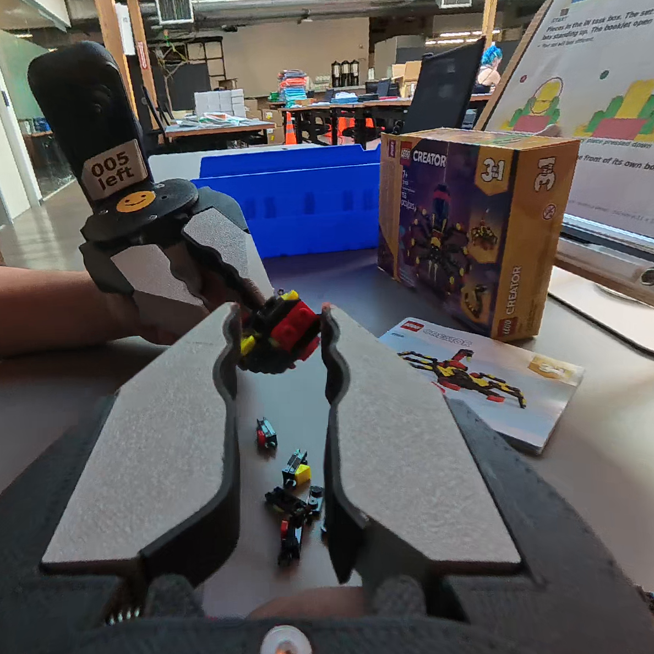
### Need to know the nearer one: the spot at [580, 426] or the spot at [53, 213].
spot at [580, 426]

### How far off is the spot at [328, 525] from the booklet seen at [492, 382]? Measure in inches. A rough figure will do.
10

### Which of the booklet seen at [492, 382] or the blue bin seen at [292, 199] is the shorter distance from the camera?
booklet

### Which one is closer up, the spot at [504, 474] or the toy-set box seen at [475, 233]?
spot at [504, 474]

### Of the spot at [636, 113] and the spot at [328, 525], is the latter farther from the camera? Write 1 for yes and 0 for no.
0

